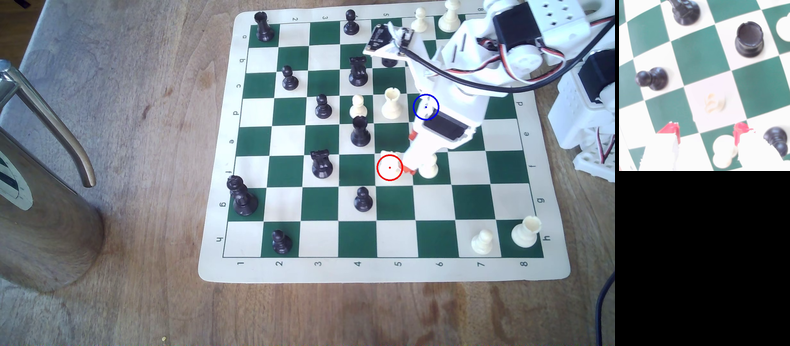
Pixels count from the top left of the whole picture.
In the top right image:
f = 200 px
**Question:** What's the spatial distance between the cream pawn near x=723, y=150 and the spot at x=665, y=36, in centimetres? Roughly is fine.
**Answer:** 10 cm

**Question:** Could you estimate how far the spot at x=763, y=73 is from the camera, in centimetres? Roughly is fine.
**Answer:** 13 cm

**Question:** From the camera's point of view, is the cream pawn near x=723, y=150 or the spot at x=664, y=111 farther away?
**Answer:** the spot at x=664, y=111

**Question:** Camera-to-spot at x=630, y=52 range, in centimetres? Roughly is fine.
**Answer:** 16 cm

